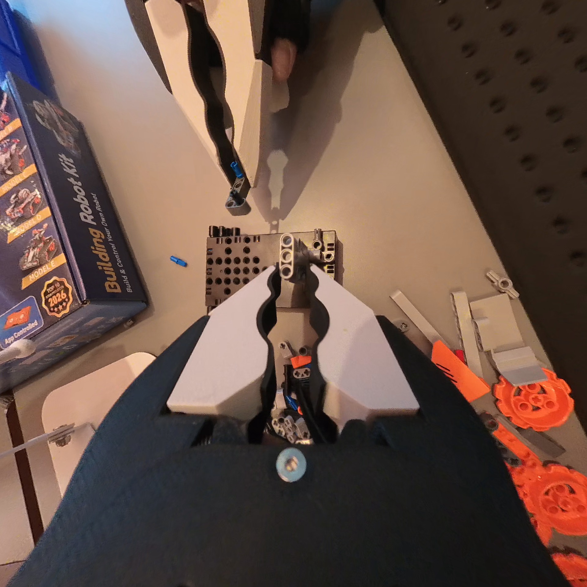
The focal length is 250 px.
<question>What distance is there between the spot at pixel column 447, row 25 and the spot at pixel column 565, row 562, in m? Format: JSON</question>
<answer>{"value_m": 0.351}</answer>
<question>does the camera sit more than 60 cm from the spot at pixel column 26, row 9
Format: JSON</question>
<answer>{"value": false}</answer>
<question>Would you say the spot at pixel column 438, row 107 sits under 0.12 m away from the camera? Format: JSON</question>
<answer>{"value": false}</answer>
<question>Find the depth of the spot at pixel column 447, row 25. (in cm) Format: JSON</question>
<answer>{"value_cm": 16.6}</answer>
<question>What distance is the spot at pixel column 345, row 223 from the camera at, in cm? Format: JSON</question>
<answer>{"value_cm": 19.9}</answer>
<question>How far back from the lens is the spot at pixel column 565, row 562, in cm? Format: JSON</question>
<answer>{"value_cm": 15.0}</answer>
